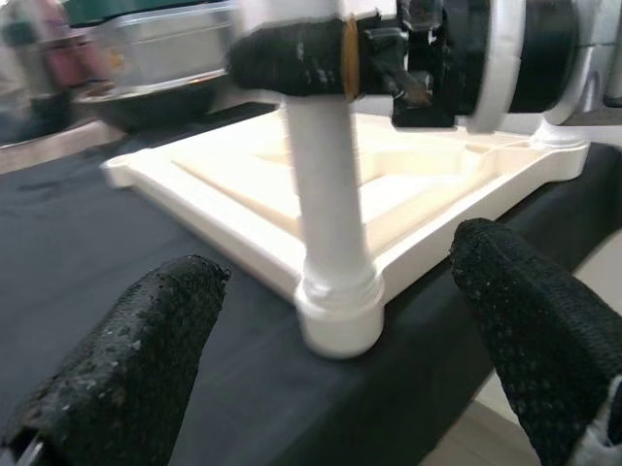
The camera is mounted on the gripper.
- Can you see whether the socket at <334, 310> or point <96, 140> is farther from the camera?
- Point <96, 140>.
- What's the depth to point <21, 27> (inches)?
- 37.4 inches.
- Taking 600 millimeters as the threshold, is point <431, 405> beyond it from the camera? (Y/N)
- N.
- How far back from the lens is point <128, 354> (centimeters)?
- 6.0 centimeters.
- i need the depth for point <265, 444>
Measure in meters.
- 0.195 meters.
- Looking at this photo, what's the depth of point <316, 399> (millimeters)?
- 214 millimeters.
